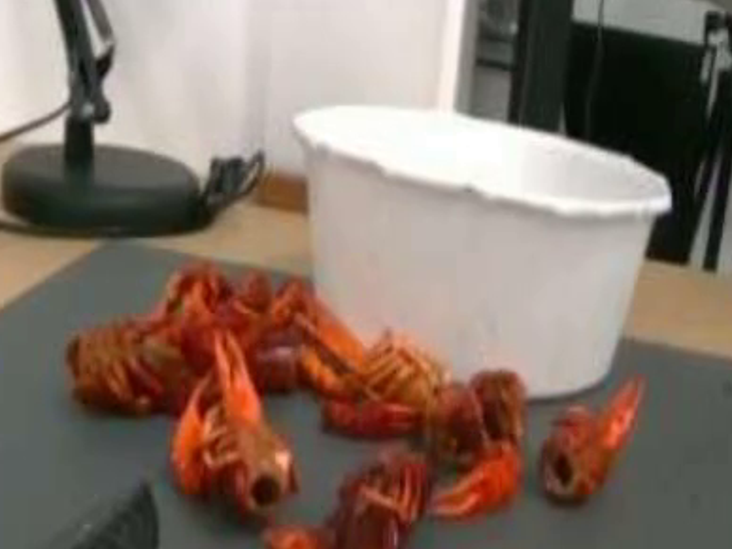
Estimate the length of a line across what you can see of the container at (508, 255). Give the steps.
True size ≈ 18.5 cm
Opposite edges: (310, 199), (633, 291)
Size in the image = √((633 − 310)² + (291 − 199)²) = 336 px
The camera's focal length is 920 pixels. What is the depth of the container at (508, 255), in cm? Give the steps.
Depth = focal length × true size / size in the image = 920 × 18.5 / 336 = 50.7 cm
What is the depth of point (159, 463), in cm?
39.5
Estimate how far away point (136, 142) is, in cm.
84.7
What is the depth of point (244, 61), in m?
0.822
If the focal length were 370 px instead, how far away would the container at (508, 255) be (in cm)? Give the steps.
Depth = focal length × true size / size in the image = 370 × 18.5 / 336 = 20.4 cm
